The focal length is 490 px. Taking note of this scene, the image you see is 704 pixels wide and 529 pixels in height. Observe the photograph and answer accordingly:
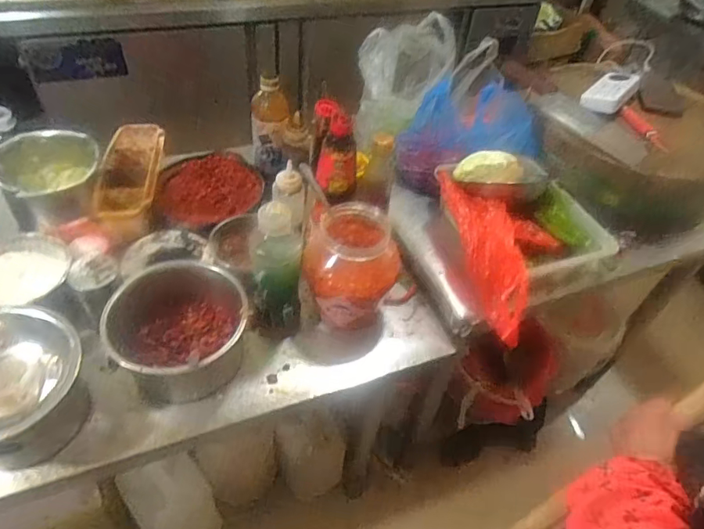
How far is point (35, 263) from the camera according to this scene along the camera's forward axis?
2.336ft

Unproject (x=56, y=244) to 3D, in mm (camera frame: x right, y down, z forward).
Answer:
(-424, -29, 709)

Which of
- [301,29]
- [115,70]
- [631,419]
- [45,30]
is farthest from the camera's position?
[301,29]

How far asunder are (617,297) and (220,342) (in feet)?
3.369

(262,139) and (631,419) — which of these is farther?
(262,139)

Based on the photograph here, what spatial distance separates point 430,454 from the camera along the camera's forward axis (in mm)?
1365

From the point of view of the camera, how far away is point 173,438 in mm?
626

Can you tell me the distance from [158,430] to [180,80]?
1.363 m

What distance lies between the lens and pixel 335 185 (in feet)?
2.359

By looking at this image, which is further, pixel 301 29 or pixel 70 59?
pixel 301 29

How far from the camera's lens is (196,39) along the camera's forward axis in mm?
1578

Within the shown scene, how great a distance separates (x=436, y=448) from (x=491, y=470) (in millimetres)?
181

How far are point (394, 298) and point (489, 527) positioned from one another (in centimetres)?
94.2

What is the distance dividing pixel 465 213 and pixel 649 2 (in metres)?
1.815

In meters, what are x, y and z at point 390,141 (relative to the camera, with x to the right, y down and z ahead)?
(0.057, -0.180, 0.722)

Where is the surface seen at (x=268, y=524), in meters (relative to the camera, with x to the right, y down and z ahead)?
(-0.219, 0.682, 1.297)

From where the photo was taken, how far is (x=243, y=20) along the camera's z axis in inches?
62.88

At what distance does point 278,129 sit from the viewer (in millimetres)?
846

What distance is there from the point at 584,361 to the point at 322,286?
947mm

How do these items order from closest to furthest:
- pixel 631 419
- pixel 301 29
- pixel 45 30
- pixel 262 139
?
pixel 631 419 < pixel 262 139 < pixel 45 30 < pixel 301 29

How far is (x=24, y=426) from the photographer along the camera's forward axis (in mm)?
525

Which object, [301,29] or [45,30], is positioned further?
[301,29]

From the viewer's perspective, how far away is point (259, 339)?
732 mm
